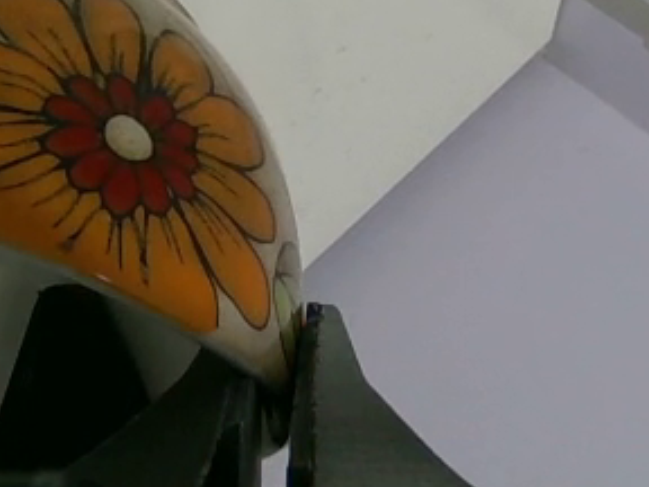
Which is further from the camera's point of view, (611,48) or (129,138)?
(611,48)

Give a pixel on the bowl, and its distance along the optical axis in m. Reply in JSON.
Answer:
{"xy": [57, 93], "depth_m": 0.101}

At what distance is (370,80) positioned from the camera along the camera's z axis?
69.7 cm

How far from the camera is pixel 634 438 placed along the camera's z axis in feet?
2.749

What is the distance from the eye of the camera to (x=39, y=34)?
104mm

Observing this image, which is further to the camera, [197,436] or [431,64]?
[431,64]

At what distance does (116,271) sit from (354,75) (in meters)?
0.592

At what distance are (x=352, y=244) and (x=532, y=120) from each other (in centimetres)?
24.6

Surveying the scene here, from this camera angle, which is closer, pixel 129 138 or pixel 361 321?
pixel 129 138

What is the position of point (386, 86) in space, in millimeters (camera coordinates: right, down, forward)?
(51, -129, 725)

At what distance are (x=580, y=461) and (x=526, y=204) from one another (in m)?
0.267

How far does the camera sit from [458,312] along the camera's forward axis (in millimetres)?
897

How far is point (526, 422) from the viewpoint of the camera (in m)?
0.851

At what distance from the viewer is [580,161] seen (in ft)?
3.119

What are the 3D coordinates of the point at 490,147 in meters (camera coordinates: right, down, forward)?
(0.181, -0.105, 0.963)

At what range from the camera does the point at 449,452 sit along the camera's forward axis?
2.775 ft

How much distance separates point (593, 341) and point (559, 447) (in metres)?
0.111

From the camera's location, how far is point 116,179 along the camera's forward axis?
0.101 metres
